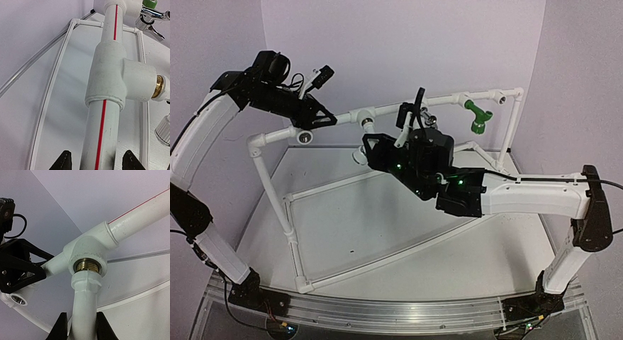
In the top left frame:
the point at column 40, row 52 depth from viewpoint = 65.9 centimetres
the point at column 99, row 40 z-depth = 69.7 centimetres
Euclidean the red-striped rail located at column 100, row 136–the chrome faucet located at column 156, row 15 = 21.9 centimetres
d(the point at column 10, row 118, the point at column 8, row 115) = 1.9 centimetres
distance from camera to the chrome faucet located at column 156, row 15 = 20.0 centimetres
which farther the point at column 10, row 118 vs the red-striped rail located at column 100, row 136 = the point at column 10, row 118
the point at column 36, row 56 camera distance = 64.2 centimetres
